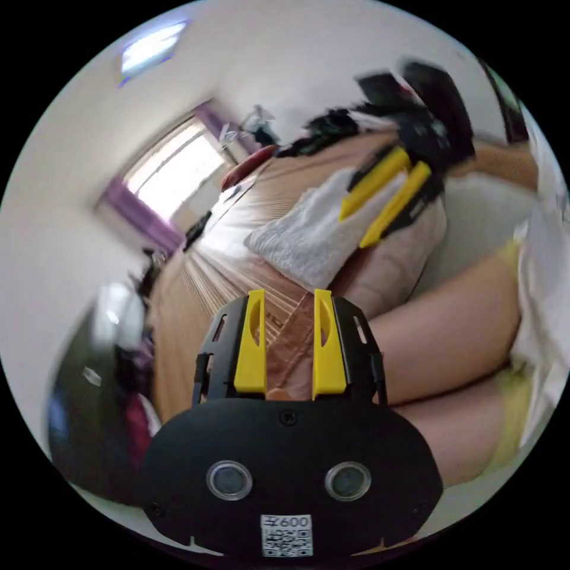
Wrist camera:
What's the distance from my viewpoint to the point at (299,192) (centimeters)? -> 73.9
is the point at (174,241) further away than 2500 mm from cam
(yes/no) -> Yes
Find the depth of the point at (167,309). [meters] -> 1.046
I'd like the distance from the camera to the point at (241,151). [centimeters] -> 338.9
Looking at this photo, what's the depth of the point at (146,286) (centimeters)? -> 234.7
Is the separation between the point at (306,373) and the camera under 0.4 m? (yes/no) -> Yes
